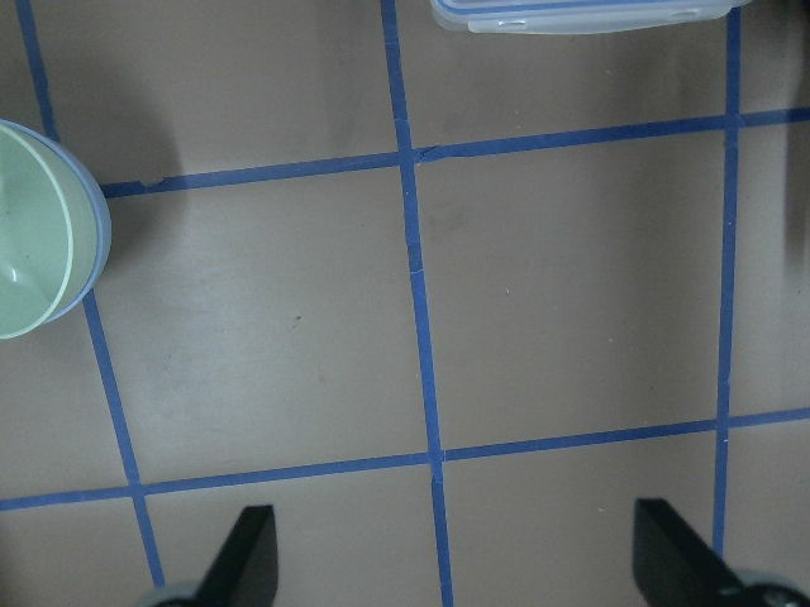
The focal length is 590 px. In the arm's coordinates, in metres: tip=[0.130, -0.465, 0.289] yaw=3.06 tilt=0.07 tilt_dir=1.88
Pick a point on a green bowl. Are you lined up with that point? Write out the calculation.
Green bowl: at (48, 239)
Where the gripper would land: (413, 310)
Gap right in the image ≈ -0.257 m
Gap up in the image ≈ 0.063 m
Image right, in the arm's axes = (cos(yaw), sin(yaw)) = (cos(3.06), sin(3.06)) = (-0.997, 0.082)
Image up, in the arm's axes = (-sin(yaw), cos(yaw)) = (-0.082, -0.997)
Move = gap right × image right + gap up × image up = -0.257 × (-0.997, 0.082) + 0.063 × (-0.082, -0.997) = (0.251, -0.084) m
Target = tip + move = (0.130, -0.465) + (0.251, -0.084) = (0.381, -0.549) m
Length of the move = √(0.251² + (-0.084)²) = 0.265 m
Lined up (within 0.02 m)? 0.265 ≥ 0.02, so no
